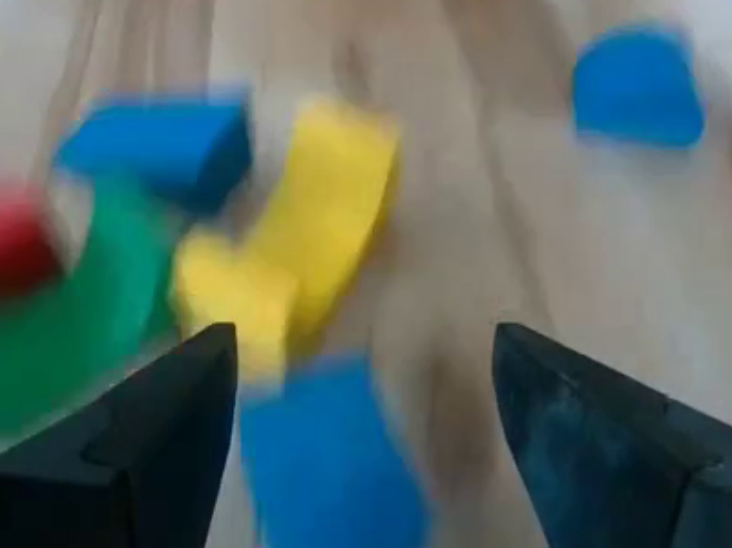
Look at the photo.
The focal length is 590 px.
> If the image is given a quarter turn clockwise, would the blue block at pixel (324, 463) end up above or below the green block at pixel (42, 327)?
below
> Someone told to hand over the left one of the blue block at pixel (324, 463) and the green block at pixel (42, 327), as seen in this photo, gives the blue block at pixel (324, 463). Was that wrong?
yes
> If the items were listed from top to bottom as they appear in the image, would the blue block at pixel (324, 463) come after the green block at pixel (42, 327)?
yes
